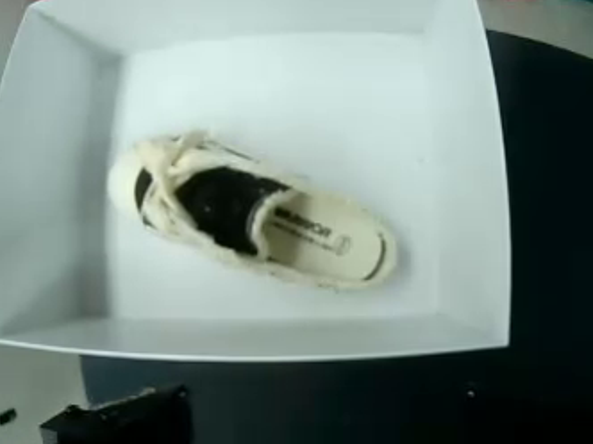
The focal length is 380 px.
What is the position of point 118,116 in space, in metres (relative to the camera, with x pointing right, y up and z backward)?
(-0.193, 0.117, -0.367)

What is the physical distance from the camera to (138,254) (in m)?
0.352

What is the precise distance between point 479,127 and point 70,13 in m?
0.374

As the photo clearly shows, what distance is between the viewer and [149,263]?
35.1 centimetres

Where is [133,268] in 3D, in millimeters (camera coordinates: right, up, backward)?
(-164, -43, -352)

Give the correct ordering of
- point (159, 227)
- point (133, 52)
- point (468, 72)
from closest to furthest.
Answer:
point (468, 72) < point (159, 227) < point (133, 52)

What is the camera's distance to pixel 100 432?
61 millimetres

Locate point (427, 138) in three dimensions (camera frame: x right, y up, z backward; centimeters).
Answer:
(12.5, 8.3, -34.4)

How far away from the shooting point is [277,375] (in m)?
0.333

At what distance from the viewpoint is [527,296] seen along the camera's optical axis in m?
0.325

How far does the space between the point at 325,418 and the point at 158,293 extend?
0.203m

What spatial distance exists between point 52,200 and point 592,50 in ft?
5.955

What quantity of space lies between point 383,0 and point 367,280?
0.256 m

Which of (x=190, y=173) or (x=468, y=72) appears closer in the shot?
(x=468, y=72)

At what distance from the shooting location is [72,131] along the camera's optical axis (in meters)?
0.344

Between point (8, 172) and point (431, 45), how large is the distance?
40.3 cm

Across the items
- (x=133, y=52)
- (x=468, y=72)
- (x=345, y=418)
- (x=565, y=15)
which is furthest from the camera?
(x=565, y=15)

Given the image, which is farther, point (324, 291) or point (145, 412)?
point (324, 291)

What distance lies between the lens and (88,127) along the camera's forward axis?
0.369 m

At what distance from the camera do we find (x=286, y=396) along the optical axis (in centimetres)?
33.0

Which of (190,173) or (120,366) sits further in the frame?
(120,366)

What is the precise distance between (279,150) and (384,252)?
13.6 cm

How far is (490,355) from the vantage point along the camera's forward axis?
322 mm
